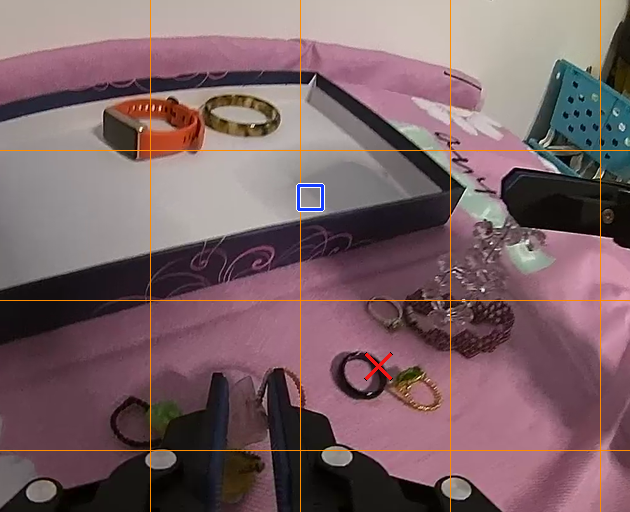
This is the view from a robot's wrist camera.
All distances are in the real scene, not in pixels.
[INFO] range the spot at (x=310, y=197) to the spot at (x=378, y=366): 5 inches
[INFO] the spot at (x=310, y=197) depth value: 9 inches
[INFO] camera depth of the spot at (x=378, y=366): 6 inches
